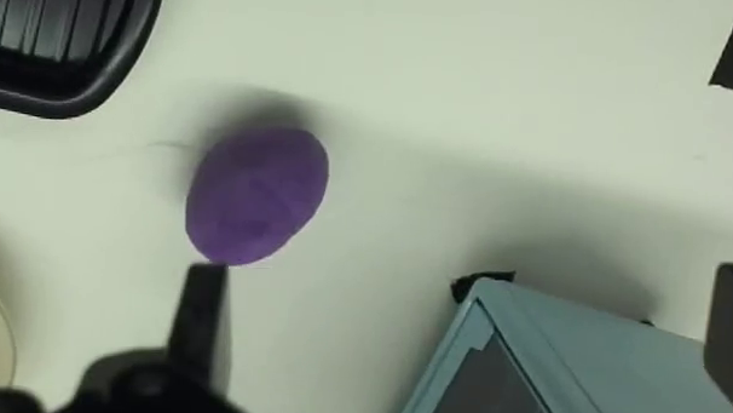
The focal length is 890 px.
pixel (x=523, y=246) camera depth (cm): 59.1
distance from pixel (x=588, y=299) to pixel (x=64, y=227) (cm): 35.1
lens-to-pixel (x=588, y=299) distance (cm): 62.4
camera range to pixel (x=477, y=181) (cm): 56.2
